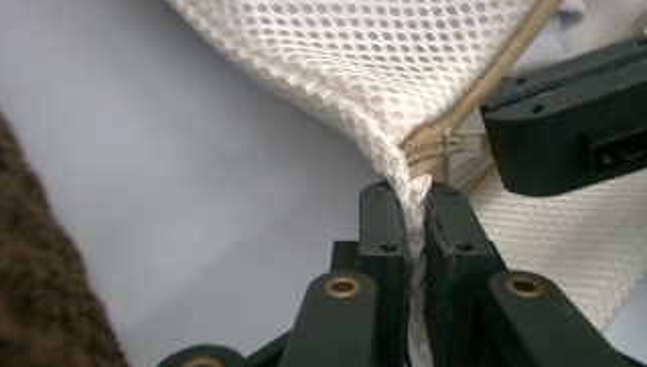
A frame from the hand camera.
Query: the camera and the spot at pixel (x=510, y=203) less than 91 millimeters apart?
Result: No.
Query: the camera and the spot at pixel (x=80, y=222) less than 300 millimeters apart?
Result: Yes.
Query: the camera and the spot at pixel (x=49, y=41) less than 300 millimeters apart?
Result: Yes.
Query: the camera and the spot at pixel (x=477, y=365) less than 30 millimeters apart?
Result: No.
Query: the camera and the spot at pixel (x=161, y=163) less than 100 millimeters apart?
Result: No.
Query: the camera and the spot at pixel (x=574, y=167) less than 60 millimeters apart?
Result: No.
